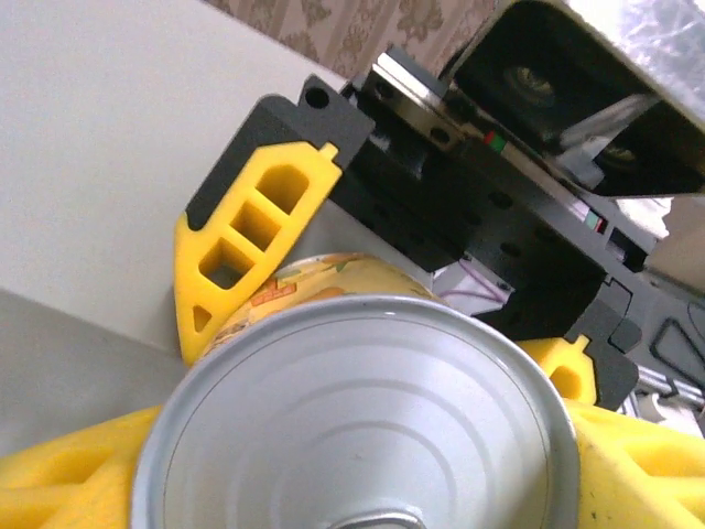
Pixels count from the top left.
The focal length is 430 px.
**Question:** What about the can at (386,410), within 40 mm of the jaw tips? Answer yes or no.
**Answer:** Yes

